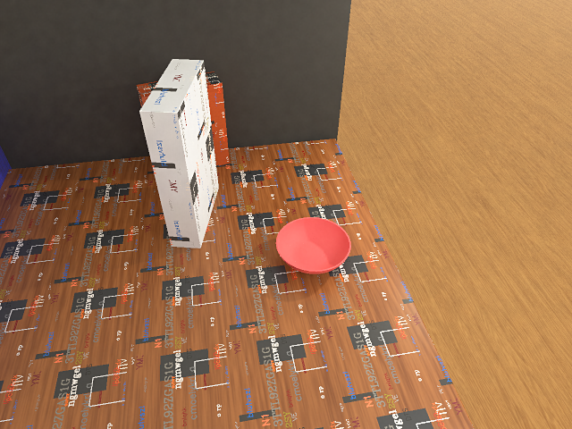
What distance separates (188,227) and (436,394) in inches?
20.19

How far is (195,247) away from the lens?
0.891 m

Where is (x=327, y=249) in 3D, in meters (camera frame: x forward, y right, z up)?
(0.888, 0.082, -0.070)

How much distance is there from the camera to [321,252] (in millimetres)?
883

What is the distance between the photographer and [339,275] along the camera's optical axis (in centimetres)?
84.5

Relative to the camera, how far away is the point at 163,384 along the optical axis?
0.684m

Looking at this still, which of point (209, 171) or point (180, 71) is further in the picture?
point (209, 171)

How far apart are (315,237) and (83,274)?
17.62 inches

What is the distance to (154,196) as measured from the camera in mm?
1010

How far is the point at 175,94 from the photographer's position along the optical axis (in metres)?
0.731

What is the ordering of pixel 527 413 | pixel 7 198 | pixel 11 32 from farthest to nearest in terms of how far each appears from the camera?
1. pixel 527 413
2. pixel 7 198
3. pixel 11 32

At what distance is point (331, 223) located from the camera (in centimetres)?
89.9

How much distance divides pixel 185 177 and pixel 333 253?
12.56 inches

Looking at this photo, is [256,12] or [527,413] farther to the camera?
[527,413]

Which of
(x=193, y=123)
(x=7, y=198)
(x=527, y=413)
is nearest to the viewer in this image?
(x=193, y=123)

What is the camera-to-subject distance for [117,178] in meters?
1.056

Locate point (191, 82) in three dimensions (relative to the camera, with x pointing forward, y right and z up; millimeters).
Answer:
(761, -160, 223)

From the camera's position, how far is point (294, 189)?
103.1 centimetres

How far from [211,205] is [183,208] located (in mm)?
146

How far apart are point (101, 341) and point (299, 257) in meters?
0.377

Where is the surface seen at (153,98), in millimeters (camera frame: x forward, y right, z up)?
(719, -212, 185)

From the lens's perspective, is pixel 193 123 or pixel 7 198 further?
pixel 7 198

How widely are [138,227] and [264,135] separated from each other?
412 mm
